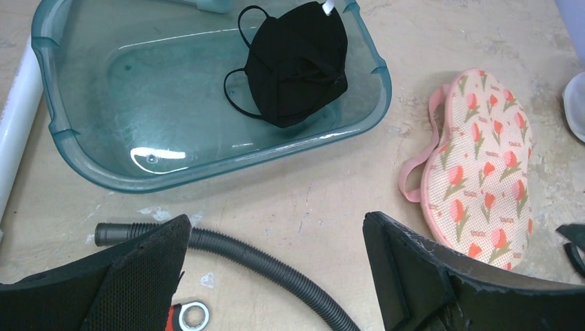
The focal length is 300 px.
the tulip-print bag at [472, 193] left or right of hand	Right
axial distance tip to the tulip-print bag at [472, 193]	158 millimetres
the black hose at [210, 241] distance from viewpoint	324 millimetres
